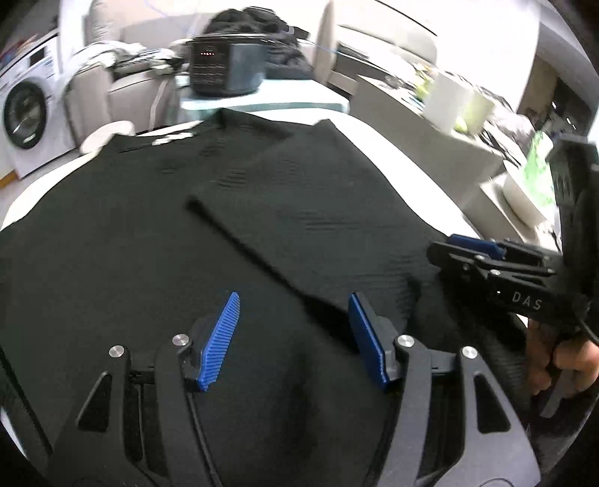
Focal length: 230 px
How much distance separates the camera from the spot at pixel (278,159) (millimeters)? It's about 289 mm away.
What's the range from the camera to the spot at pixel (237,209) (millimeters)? Its depth is about 245 mm.
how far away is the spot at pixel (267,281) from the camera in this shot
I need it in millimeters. It's about 202 mm away.
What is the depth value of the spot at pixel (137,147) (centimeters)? Roughly 27.7 cm.
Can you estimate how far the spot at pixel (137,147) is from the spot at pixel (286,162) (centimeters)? Best guess: 23.6 cm.
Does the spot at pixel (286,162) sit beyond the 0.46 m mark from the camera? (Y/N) N
